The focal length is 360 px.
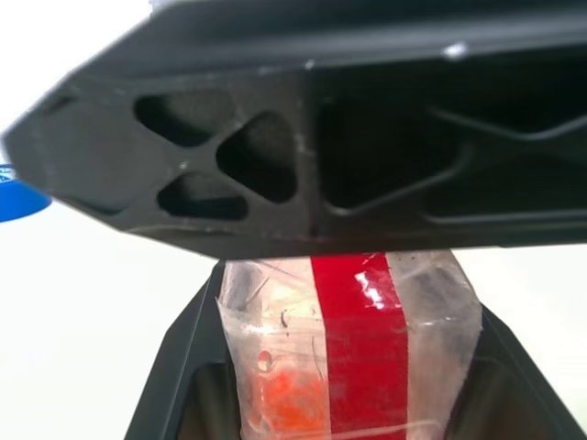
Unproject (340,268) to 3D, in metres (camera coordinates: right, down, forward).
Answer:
(0.008, 0.008, 0.062)

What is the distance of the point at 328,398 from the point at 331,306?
1.7 centimetres

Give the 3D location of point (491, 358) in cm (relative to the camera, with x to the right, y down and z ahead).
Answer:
(3.2, 2.3, 5.9)

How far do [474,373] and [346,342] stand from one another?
0.023 m

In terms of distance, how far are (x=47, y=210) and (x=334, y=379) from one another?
522mm

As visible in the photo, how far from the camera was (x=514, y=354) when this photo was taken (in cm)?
6.0

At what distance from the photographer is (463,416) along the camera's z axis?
0.209 ft

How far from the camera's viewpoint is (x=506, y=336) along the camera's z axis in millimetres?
63

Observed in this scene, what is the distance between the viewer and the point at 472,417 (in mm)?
63

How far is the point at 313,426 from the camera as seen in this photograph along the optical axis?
63 millimetres

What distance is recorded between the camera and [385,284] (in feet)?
0.196

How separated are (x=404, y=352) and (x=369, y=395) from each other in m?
0.010

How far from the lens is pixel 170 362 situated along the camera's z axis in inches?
2.42

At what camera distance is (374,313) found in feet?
0.186

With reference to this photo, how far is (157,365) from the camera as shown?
0.063m

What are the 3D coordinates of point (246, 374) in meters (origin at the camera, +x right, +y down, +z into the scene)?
(-0.008, 0.026, 0.061)

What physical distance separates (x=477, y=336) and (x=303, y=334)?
0.029 m
